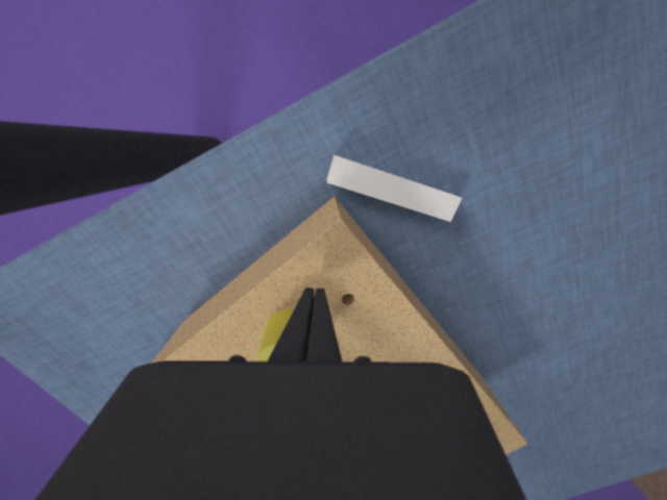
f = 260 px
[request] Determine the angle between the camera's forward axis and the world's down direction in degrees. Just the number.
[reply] 22
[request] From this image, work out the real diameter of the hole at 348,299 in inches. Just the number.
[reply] 0.3
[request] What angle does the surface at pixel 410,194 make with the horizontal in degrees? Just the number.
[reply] 0
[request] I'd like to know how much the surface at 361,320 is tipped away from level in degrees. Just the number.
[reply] 0
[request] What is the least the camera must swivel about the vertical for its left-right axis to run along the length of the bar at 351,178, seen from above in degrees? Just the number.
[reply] 18
